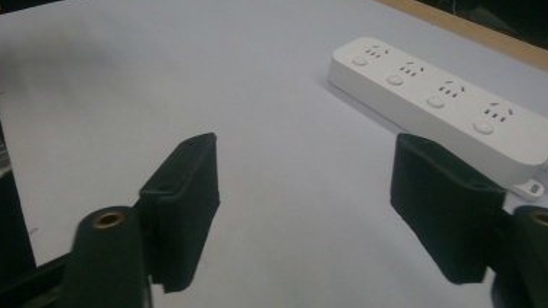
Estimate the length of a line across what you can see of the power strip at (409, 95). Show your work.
Real size: about 18.9 cm
Endpoints: (333, 57), (542, 162)
Size in pixels = sqrt((542 - 333)^2 + (162 - 57)^2) = 234 px
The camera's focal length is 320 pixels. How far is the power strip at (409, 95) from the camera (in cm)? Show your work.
Depth = focal length * real size / size in pixels = 320 * 18.9 / 234 = 25.8 cm
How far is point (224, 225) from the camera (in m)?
0.223
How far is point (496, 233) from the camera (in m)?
0.070
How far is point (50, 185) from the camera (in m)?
0.244
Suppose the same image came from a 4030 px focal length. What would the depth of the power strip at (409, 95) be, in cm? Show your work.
Depth = focal length * real size / size in pixels = 4030 * 18.9 / 234 = 325.5 cm
